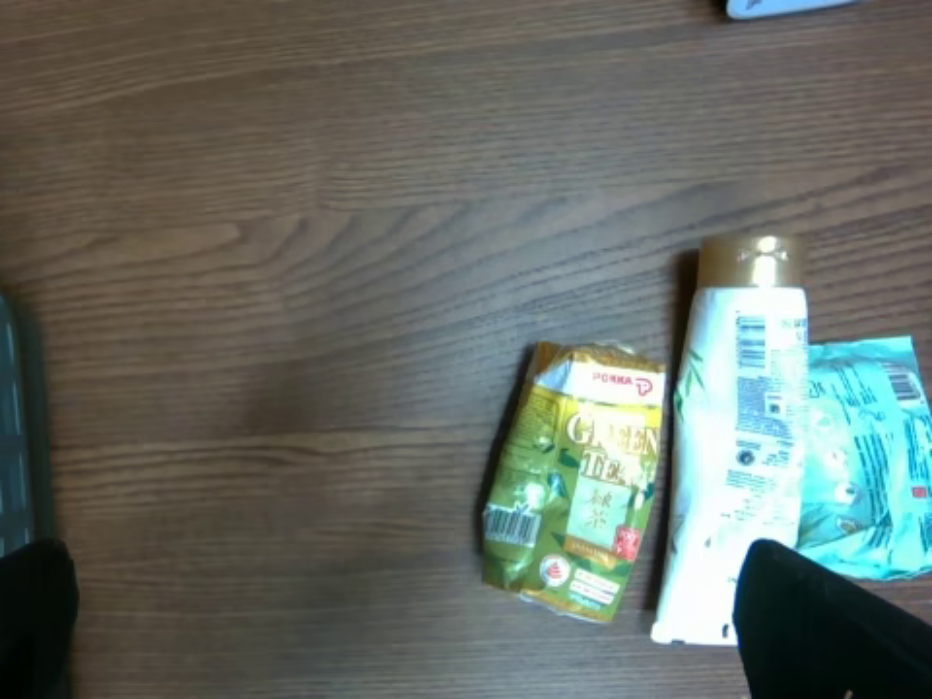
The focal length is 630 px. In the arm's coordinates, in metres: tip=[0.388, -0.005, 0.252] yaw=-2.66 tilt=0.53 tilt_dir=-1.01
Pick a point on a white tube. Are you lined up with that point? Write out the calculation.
White tube: pixel (738, 399)
Going straight down, the gripper lands at: (411, 447)
Error right in the picture ≈ 0.162 m
Error up in the picture ≈ 0.028 m
Picture right, in the arm's axes = (cos(yaw), sin(yaw)) = (cos(-2.66), sin(-2.66)) = (-0.886, -0.463)
Picture up, in the arm's axes = (-sin(yaw), cos(yaw)) = (0.463, -0.886)
Move = error right × picture right + error up × picture up = 0.162 × (-0.886, -0.463) + 0.028 × (0.463, -0.886) = (-0.131, -0.100) m
Target = tip + move = (0.388, -0.005) + (-0.131, -0.100) = (0.257, -0.105) m
Length of the move = √((-0.131)² + (-0.100)²) = 0.165 m
Lined up (within 0.02 m)? 0.165 ≥ 0.02, so no
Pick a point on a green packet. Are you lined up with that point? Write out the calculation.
Green packet: pixel (567, 513)
Going straight down, the gripper lands at: (411, 447)
Error right in the picture ≈ 0.078 m
Error up in the picture ≈ -0.028 m
Picture right, in the arm's axes = (cos(yaw), sin(yaw)) = (cos(-2.66), sin(-2.66)) = (-0.886, -0.463)
Picture up, in the arm's axes = (-sin(yaw), cos(yaw)) = (0.463, -0.886)
Move = error right × picture right + error up × picture up = 0.078 × (-0.886, -0.463) + (-0.028) × (0.463, -0.886) = (-0.082, -0.011) m
Target = tip + move = (0.388, -0.005) + (-0.082, -0.011) = (0.306, -0.016) m
Length of the move = √((-0.082)² + (-0.011)²) = 0.083 m
Lined up (within 0.02 m)? 0.083 ≥ 0.02, so no
